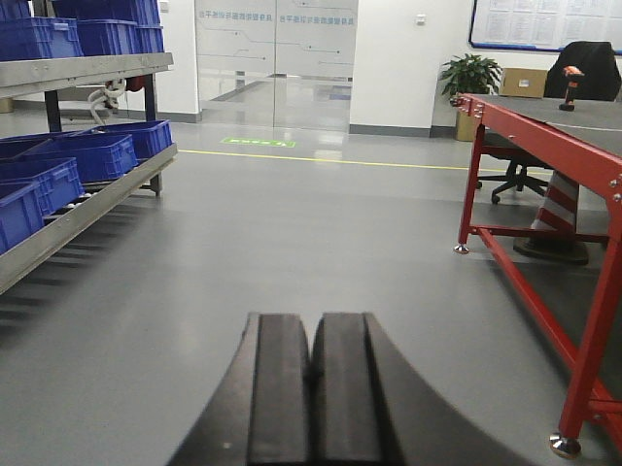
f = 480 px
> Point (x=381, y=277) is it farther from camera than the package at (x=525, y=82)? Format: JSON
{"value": false}
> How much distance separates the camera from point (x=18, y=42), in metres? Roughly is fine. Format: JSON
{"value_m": 1.40}
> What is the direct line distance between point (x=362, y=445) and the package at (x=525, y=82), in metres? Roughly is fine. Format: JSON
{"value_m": 3.08}
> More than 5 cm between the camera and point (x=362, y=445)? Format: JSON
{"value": true}
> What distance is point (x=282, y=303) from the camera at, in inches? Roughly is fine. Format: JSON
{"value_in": 80}
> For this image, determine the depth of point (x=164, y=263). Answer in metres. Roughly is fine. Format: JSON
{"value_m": 2.09}
